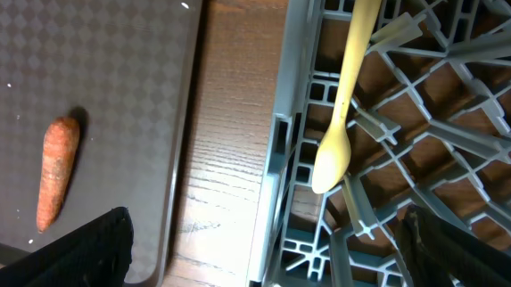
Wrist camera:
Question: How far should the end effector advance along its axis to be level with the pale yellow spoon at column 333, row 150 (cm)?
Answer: 11.1 centimetres

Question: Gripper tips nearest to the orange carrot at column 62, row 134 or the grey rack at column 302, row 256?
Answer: the grey rack

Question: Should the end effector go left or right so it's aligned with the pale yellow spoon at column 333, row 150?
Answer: right

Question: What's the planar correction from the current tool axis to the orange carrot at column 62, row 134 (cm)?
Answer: left: 17.9 centimetres; down: 4.3 centimetres

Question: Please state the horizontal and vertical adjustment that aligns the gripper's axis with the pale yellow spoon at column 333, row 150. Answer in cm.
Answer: right: 5.2 centimetres; down: 3.2 centimetres

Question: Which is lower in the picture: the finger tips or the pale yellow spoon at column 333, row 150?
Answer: the finger tips

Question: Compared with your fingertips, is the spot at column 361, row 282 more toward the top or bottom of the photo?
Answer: bottom

